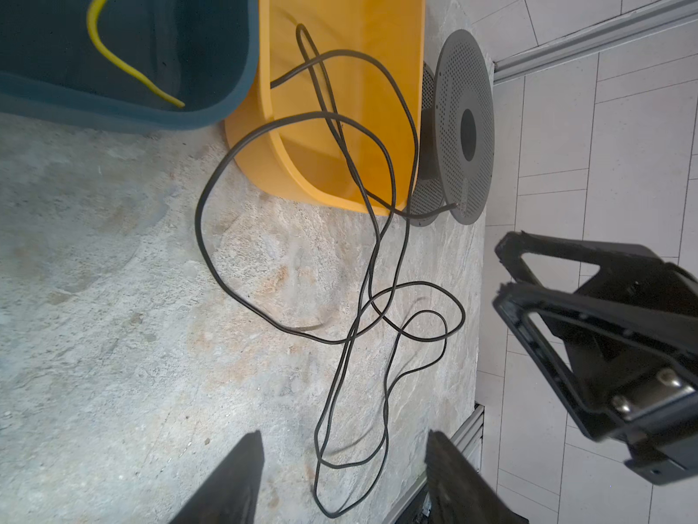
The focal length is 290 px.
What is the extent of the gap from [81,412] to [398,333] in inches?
12.51

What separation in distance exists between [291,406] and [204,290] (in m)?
0.126

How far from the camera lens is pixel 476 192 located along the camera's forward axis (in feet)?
1.287

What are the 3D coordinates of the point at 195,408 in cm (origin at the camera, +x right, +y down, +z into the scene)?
(-10.3, 9.2, 19.0)

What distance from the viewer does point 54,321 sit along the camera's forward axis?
139 mm

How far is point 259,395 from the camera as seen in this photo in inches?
8.97

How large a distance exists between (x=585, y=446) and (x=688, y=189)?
487 millimetres

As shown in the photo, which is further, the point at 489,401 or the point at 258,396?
the point at 489,401

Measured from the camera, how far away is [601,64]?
0.586m

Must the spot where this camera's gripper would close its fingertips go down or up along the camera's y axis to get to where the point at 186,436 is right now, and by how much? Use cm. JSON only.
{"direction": "down", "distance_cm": 5.1}

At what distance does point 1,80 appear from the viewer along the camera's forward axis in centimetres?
8.7

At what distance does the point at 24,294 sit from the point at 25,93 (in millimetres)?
91

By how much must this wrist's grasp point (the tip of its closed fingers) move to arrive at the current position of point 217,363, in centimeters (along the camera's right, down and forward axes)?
(-9.1, 1.1, 11.0)

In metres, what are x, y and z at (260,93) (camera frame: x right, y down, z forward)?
(-0.044, -0.077, 0.149)

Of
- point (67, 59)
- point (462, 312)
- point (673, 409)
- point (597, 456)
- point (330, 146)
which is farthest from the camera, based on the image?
point (597, 456)

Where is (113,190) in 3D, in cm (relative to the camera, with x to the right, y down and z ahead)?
(-12.6, -3.6, 15.6)

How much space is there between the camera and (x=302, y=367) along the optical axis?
0.261 metres

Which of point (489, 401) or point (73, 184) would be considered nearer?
point (73, 184)

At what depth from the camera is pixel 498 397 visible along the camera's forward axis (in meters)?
0.700

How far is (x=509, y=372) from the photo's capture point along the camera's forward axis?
2.249 ft

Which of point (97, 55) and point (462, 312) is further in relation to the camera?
point (462, 312)

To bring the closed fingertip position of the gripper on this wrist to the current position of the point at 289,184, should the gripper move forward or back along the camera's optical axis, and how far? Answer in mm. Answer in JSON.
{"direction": "forward", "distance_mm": 86}

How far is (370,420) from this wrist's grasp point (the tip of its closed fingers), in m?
0.286

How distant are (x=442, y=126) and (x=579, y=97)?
0.504m

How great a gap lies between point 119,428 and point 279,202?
0.558 feet

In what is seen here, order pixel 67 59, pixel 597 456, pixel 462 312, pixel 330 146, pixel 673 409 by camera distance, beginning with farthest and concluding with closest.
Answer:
pixel 597 456
pixel 462 312
pixel 330 146
pixel 67 59
pixel 673 409

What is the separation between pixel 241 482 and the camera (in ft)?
0.262
